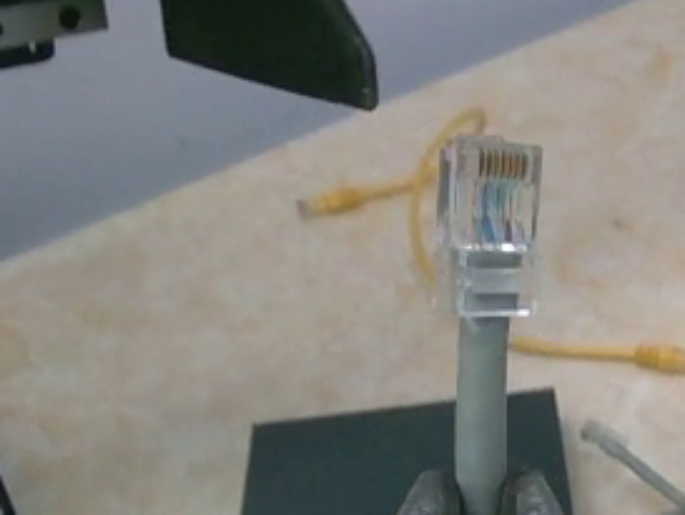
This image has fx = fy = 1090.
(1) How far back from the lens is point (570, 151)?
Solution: Approx. 75.9 cm
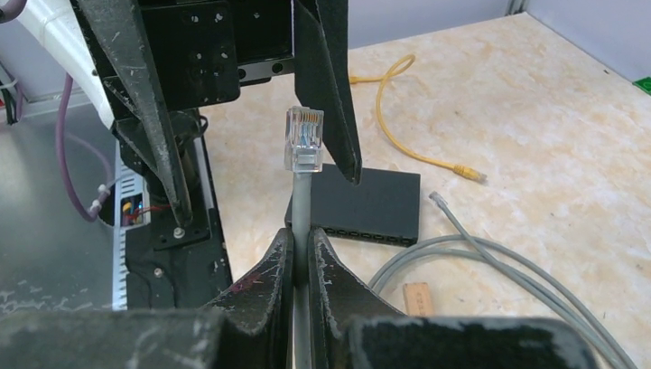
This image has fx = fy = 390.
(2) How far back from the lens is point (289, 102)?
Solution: Approx. 65.7 cm
